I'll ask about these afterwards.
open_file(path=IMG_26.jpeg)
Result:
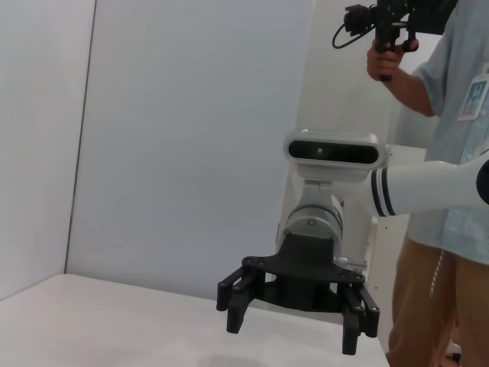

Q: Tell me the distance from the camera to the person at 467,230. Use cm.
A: 85.5 cm
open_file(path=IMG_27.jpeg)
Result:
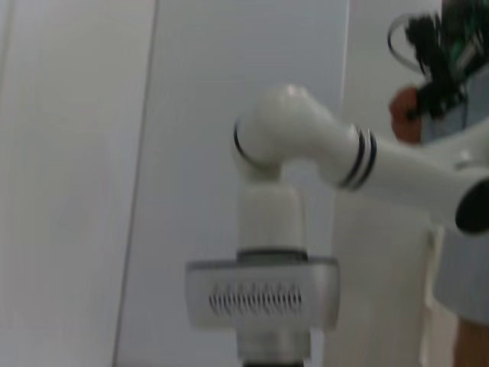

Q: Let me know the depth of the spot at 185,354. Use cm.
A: 85.2 cm
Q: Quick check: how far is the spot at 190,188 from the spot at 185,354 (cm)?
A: 30.5 cm
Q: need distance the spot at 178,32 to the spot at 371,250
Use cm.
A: 119.4 cm
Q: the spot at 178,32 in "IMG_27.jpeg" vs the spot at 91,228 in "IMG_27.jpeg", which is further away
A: the spot at 178,32 in "IMG_27.jpeg"
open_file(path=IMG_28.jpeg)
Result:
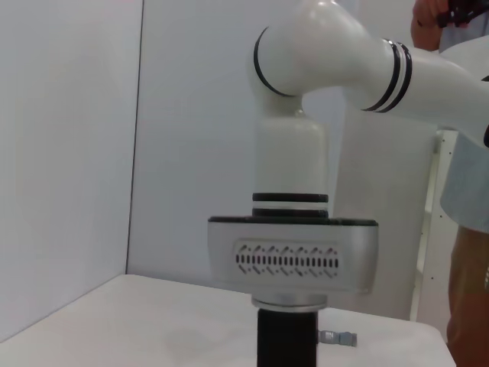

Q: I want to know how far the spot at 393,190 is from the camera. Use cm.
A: 177.3 cm
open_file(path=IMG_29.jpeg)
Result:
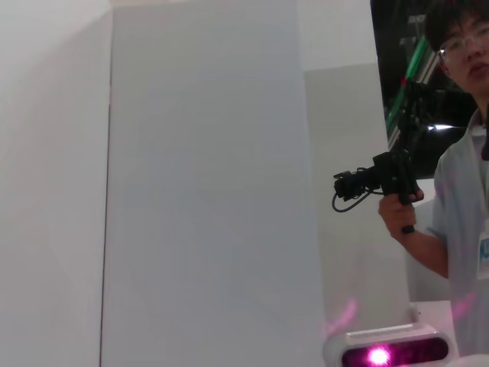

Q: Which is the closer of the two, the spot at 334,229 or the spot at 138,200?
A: the spot at 138,200
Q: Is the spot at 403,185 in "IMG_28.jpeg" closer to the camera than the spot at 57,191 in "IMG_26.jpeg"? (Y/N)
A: N
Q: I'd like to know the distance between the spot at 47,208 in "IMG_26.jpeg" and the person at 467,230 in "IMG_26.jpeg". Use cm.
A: 73.7 cm
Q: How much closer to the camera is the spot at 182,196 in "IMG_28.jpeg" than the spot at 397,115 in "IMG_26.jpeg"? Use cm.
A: 105.2 cm
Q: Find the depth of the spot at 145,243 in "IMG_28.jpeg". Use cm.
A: 89.2 cm
